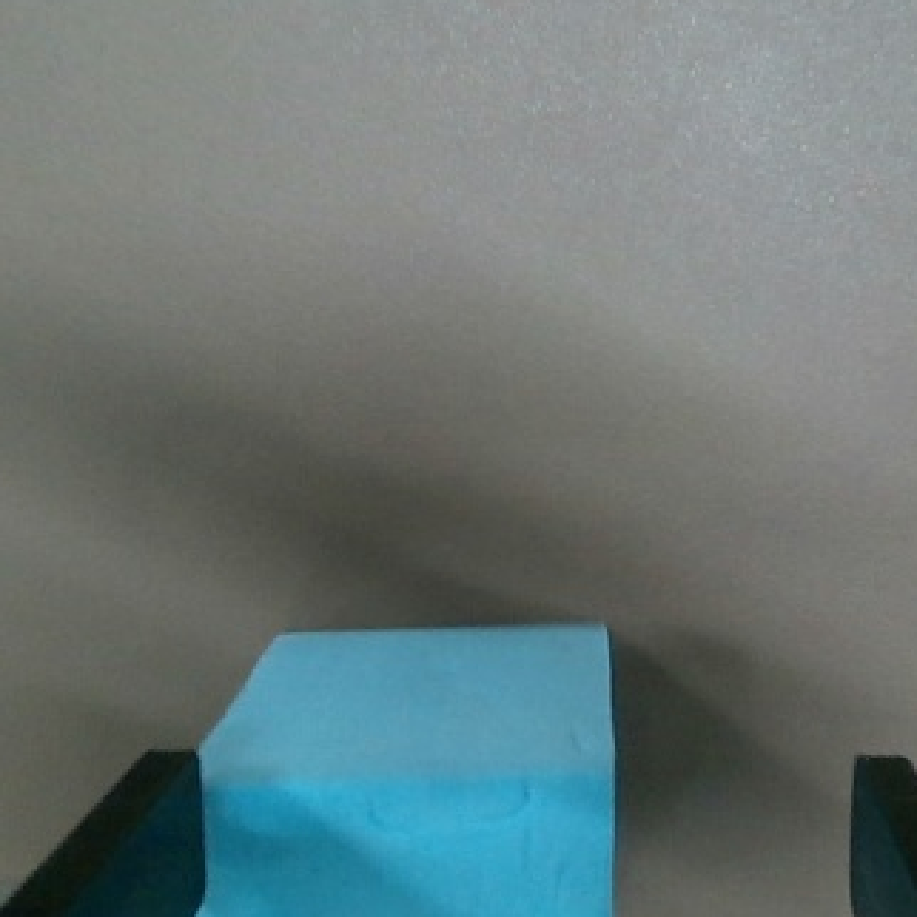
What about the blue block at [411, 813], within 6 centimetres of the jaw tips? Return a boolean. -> true
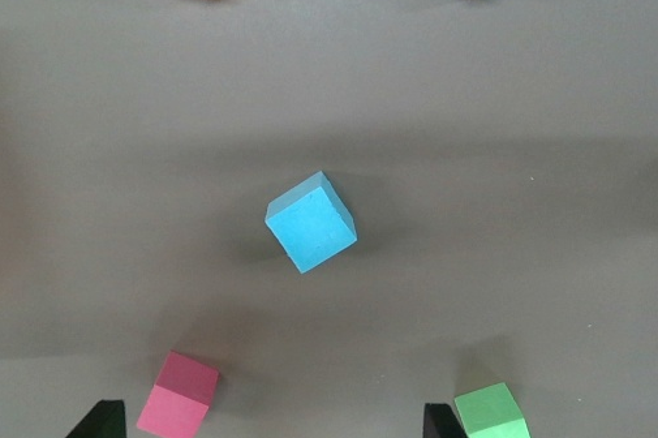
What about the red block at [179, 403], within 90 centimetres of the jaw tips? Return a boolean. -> true
